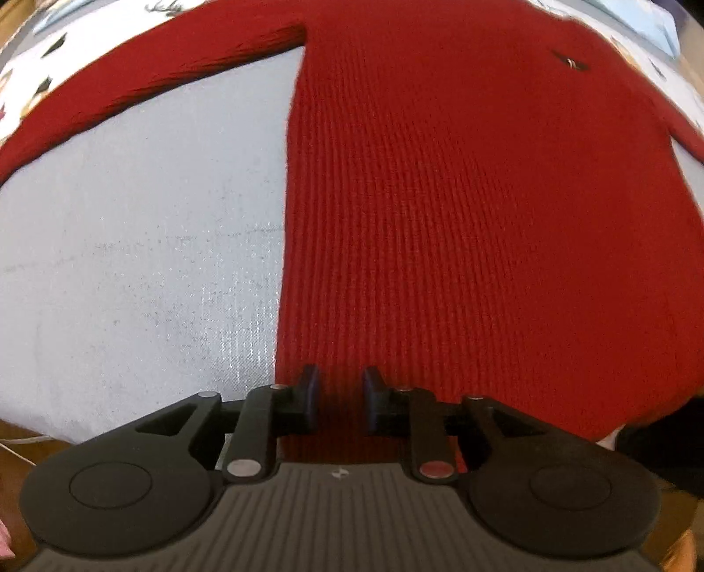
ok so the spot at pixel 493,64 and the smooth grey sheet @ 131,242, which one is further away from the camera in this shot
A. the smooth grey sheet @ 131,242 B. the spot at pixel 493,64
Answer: B
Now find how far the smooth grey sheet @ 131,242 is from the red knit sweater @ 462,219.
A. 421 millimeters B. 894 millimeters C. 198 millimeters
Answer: C
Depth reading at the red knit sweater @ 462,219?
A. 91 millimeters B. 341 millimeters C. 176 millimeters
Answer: C
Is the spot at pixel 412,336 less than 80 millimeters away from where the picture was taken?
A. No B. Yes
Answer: A
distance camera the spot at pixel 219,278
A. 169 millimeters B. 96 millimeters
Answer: A
